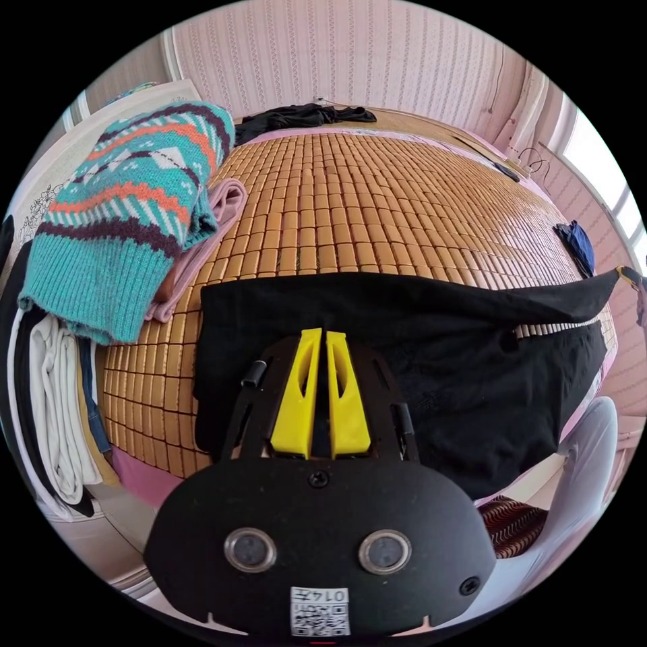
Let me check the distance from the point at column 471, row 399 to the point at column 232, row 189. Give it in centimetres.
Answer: About 48.3 cm.
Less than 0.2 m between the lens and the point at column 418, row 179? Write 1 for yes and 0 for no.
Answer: 0
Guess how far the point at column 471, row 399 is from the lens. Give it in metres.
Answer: About 0.180 m.
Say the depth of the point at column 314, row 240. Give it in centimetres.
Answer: About 26.5 cm.
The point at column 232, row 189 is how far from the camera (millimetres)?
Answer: About 257 mm.
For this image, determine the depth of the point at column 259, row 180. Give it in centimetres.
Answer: About 34.0 cm.
